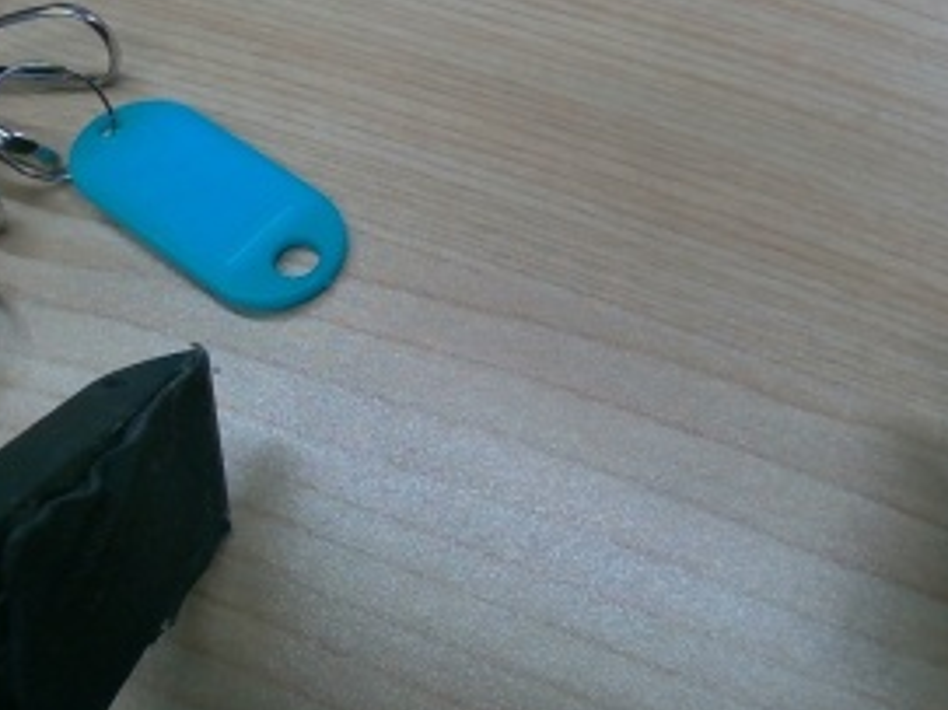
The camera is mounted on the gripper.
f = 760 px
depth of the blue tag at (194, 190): 11 cm
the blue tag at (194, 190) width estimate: 2 cm
